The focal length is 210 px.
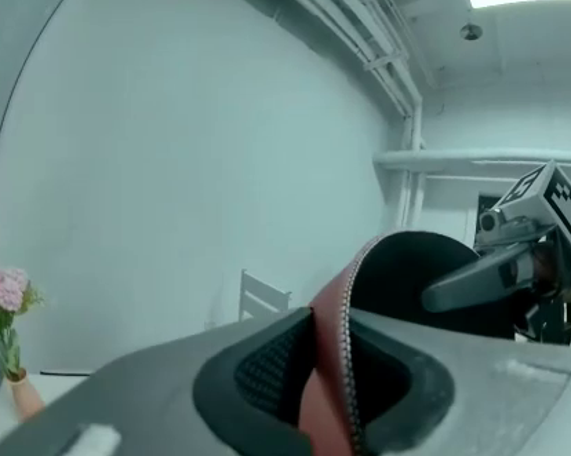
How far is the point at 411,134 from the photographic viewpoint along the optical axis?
2040 mm

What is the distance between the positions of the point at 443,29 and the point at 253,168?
8.178 feet

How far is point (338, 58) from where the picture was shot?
1.672 meters

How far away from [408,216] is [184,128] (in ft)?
7.981

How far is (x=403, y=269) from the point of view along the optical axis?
0.492 feet

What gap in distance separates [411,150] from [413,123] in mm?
483

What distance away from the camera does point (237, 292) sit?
56.56 inches

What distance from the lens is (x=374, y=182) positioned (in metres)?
2.281

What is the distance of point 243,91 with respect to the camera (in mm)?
1222

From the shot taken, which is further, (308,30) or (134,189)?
(308,30)

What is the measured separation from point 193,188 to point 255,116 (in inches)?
25.23

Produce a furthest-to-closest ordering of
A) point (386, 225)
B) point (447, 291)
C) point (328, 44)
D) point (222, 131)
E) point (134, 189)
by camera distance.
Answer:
point (386, 225) > point (328, 44) > point (222, 131) > point (134, 189) > point (447, 291)

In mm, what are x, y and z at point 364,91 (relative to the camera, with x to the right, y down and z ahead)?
(887, -1567, 1976)

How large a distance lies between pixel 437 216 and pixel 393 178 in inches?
29.40

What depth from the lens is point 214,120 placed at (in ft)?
3.797

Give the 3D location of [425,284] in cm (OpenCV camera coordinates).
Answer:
(11.6, 5.1, 15.2)

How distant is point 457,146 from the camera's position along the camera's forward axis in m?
1.738

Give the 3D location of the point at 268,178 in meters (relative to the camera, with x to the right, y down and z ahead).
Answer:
(-0.126, -0.350, 1.451)

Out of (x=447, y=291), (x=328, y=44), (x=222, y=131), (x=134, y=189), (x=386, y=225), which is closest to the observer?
(x=447, y=291)

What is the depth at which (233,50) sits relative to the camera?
1.112 m

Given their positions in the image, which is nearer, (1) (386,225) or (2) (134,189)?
(2) (134,189)

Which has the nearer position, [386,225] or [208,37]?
[208,37]

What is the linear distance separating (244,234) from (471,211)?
236.5cm
